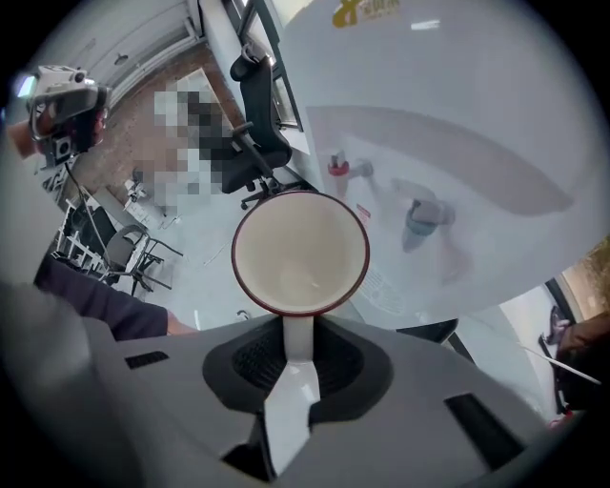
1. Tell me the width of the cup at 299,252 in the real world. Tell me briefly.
Roughly 0.086 meters.
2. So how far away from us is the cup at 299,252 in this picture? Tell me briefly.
It's about 0.100 meters away.
